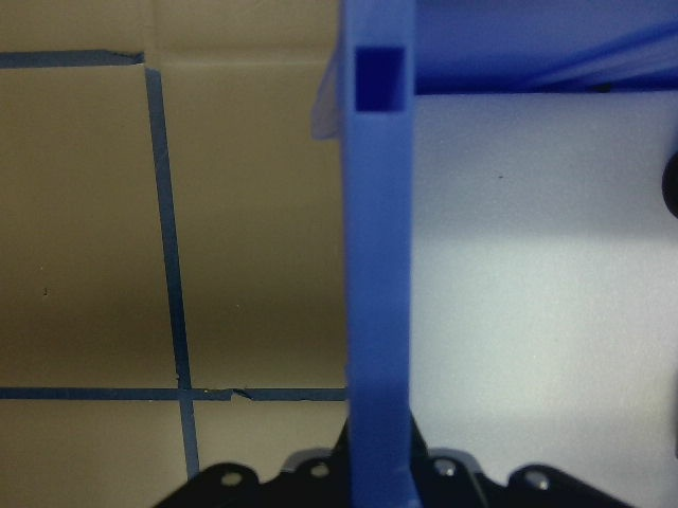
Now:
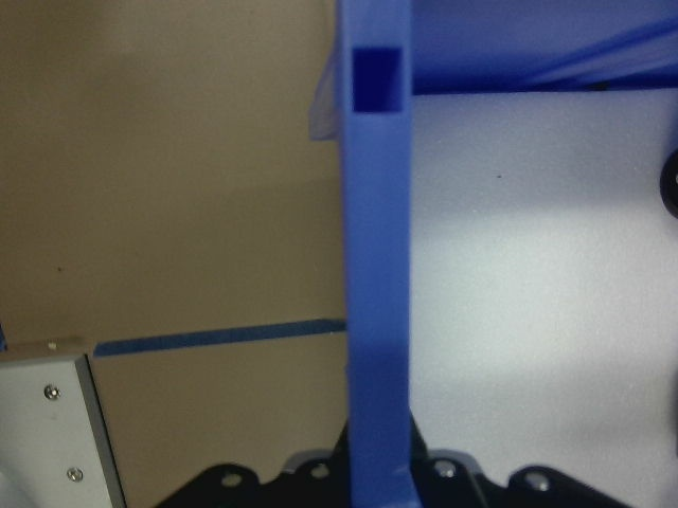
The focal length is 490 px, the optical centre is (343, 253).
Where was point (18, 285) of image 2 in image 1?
out of view
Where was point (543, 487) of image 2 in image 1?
on the gripper
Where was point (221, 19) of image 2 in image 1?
out of view
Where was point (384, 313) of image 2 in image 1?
moved
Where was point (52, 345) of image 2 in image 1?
out of view
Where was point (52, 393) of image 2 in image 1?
out of view
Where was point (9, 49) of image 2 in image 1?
out of view
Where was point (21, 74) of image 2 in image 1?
out of view
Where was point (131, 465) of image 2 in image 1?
out of view
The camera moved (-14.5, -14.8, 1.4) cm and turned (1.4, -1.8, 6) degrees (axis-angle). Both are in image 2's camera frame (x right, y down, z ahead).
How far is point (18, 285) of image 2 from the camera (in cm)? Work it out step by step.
Match in image 1: out of view, so can't triangulate
Depth by eye ≈ 31.6 cm
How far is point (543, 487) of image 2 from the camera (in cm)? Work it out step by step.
Match in image 1: it moves with the camera, so can't triangulate
Depth by eye ≈ 10.5 cm
